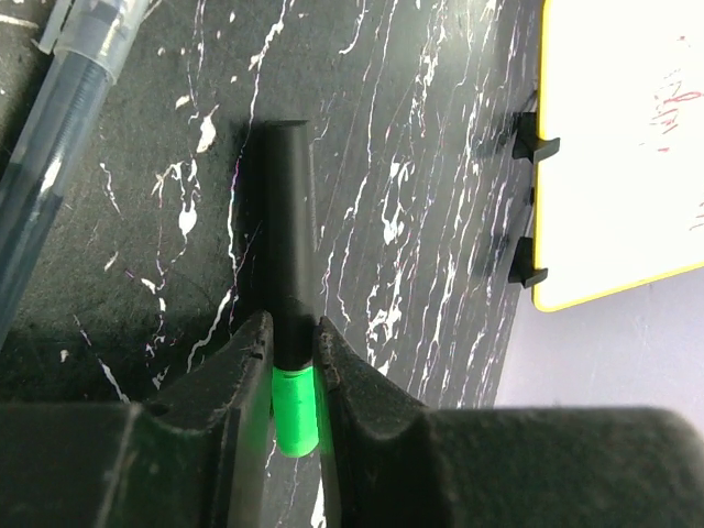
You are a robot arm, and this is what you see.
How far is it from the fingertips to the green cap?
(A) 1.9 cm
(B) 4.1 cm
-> (A)
